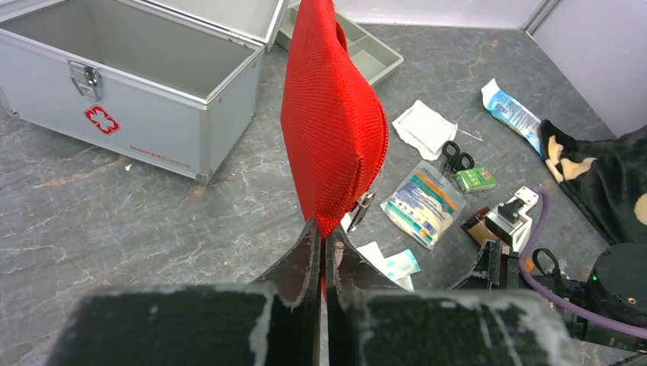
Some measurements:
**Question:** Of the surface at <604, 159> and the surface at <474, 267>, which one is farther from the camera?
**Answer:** the surface at <604, 159>

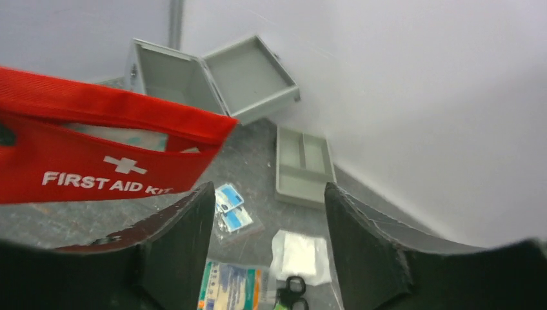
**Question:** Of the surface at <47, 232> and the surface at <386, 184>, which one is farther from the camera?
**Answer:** the surface at <386, 184>

